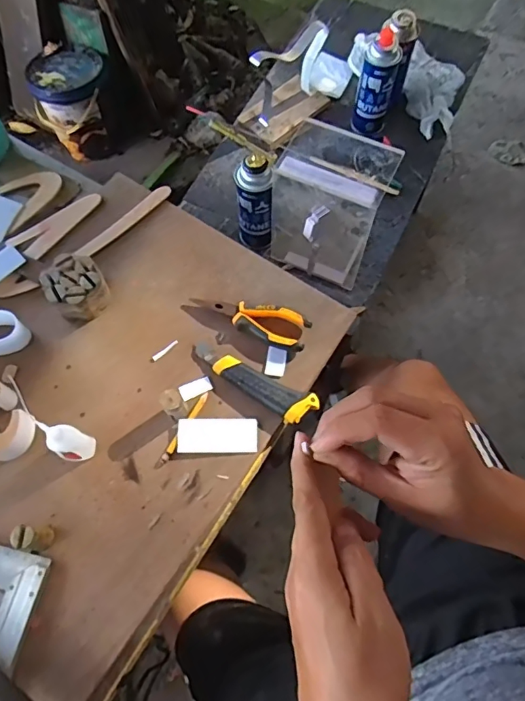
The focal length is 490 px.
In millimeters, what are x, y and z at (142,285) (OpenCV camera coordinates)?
(-163, -88, 660)

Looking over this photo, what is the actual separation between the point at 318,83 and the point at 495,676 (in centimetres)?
103.1

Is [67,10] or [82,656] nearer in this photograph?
[82,656]

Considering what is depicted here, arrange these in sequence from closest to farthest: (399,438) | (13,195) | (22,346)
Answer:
(399,438), (22,346), (13,195)

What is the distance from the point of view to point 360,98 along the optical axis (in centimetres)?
92.8

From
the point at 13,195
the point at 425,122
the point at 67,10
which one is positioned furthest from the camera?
the point at 67,10

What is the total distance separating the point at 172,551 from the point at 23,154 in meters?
0.64

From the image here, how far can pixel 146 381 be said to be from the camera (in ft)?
2.00

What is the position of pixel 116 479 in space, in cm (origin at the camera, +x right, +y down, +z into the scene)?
(-17.0, 15.0, 56.6)

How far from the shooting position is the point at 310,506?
0.30 m

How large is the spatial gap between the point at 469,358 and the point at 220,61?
4.188ft

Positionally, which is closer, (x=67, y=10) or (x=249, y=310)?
(x=249, y=310)

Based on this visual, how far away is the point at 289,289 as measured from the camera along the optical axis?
25.21 inches

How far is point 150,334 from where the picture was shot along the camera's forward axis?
24.91 inches

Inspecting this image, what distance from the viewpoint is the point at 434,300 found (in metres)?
1.47

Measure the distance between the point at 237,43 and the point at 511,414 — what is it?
4.899 ft

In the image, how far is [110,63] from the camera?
140.1 cm

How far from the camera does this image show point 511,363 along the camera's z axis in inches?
55.40

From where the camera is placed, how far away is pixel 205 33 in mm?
1709

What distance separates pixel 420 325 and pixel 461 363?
0.530 feet

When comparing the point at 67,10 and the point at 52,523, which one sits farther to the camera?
the point at 67,10

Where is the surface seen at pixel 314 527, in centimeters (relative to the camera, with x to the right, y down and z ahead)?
(3.2, 10.7, 29.7)

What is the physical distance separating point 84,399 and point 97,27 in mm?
1241
